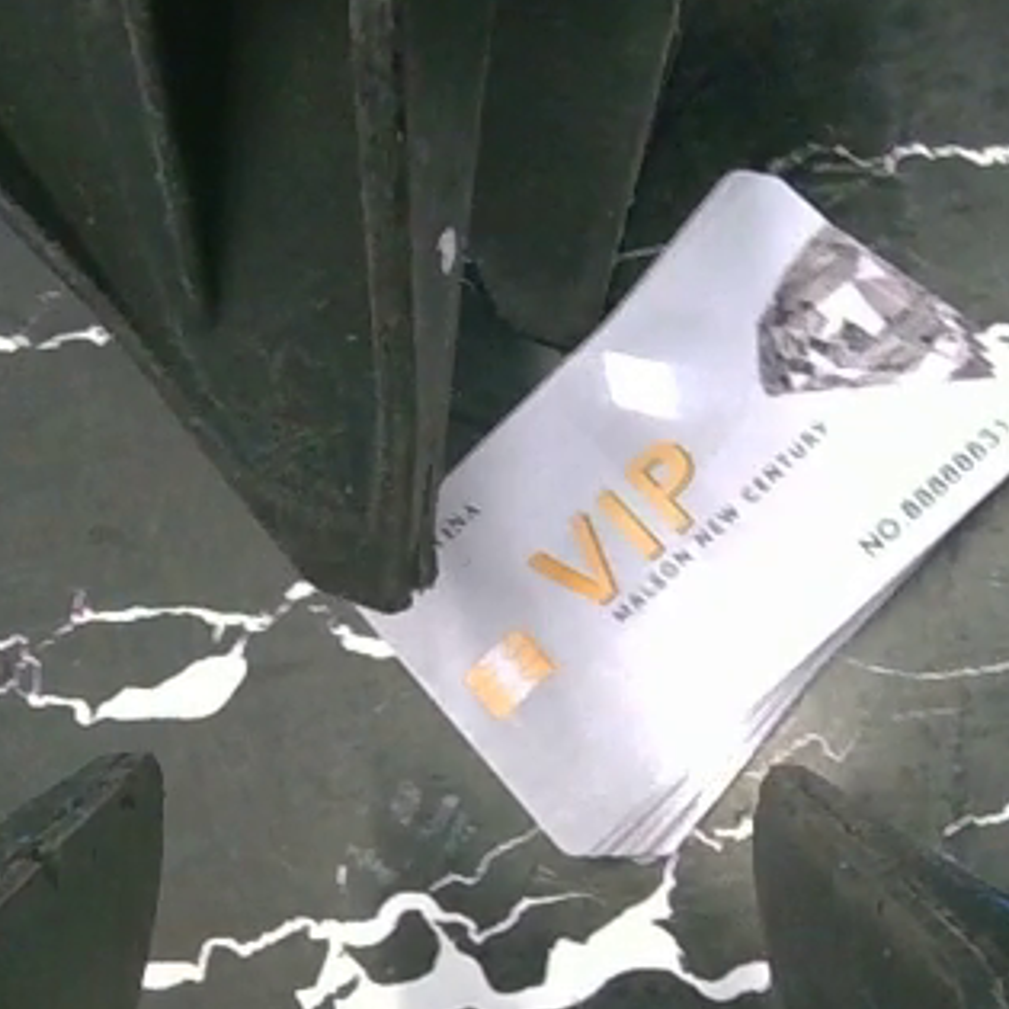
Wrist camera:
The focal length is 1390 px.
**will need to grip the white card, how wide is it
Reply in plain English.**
That'd be about 5.5 cm.

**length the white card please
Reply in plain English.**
Maybe 8.7 cm.

